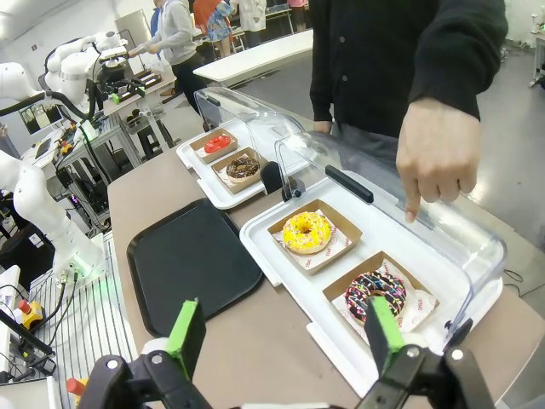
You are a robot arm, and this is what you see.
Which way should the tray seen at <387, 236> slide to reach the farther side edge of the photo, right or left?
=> left
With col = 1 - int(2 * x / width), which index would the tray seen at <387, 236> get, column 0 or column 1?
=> column 0
